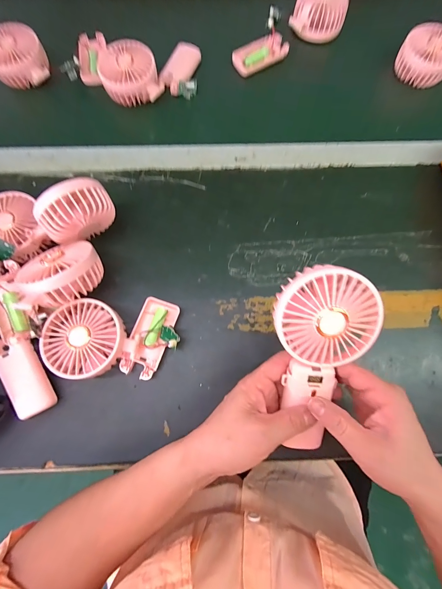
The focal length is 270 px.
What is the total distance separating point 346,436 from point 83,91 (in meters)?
0.602

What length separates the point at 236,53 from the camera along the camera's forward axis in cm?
44.4

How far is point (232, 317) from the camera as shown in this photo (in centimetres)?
35.5

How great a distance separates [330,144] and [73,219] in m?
0.381

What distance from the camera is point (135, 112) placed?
45.9 centimetres

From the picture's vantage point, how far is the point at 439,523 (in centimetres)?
22.2

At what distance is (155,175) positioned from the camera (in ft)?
1.321

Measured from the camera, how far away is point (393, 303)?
359 millimetres

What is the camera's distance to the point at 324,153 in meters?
0.412

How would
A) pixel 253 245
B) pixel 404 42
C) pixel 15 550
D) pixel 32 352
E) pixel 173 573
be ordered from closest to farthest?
1. pixel 173 573
2. pixel 15 550
3. pixel 32 352
4. pixel 253 245
5. pixel 404 42

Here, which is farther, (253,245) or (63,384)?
(253,245)

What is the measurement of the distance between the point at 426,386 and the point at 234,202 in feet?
1.132

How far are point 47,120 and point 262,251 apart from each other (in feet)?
1.424

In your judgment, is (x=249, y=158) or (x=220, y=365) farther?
(x=249, y=158)

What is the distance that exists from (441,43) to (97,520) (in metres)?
0.757

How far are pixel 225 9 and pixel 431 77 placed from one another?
13.55 inches

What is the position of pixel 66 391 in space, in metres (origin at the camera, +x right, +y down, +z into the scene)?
(-0.182, 0.115, 0.320)

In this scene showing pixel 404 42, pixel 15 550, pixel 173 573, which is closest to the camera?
pixel 173 573

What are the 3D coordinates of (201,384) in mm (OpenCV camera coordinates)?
(-24, 111, 333)

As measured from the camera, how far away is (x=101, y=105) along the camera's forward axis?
0.458 metres

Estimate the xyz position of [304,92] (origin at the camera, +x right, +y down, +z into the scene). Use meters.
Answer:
(0.155, -0.375, 0.503)

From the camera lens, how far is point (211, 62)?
1.478 ft

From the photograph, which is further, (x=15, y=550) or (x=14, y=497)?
(x=14, y=497)
